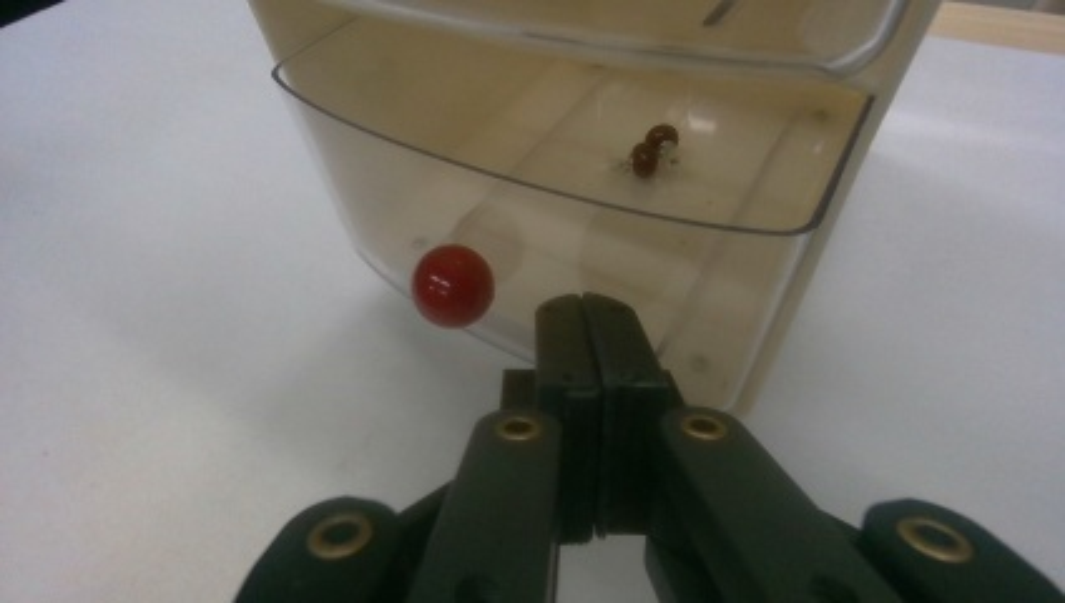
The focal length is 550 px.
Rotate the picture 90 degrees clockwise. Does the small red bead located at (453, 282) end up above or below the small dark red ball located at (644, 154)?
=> above
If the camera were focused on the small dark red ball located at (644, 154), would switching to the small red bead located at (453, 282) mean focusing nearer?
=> yes
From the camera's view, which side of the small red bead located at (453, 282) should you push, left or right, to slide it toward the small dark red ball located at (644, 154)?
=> left
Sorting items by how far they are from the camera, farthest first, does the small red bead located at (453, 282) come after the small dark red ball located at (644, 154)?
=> yes
